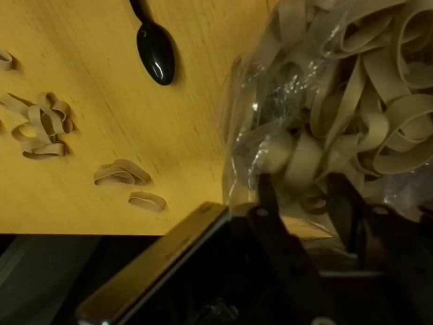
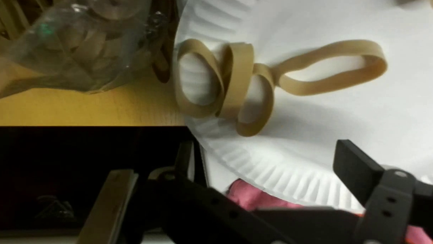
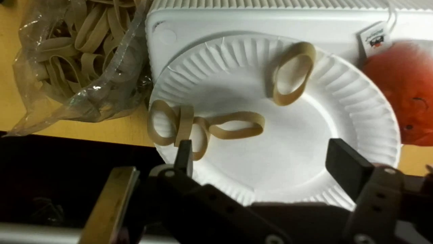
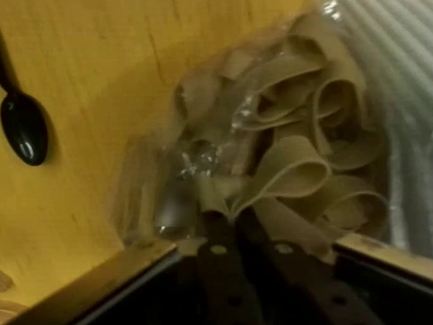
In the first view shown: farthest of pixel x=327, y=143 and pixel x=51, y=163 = pixel x=51, y=163
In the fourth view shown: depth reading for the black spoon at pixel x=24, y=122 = 33.6cm
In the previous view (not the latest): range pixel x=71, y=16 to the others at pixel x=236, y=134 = 18.7cm
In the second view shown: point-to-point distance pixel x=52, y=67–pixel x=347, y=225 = 13.4cm
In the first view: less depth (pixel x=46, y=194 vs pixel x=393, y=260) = pixel x=393, y=260
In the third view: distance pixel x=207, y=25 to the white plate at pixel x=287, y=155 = 15.1cm
